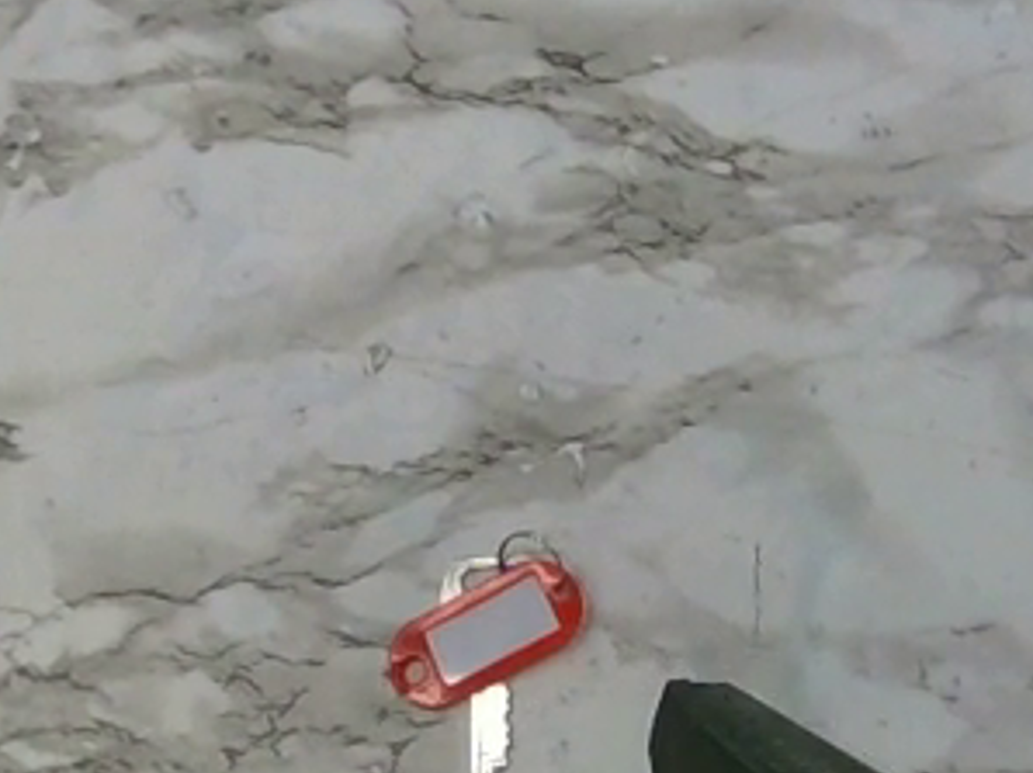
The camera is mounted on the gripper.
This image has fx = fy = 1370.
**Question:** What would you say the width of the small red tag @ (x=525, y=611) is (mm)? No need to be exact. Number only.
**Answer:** 23

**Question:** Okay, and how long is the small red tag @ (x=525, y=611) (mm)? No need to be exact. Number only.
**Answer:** 49

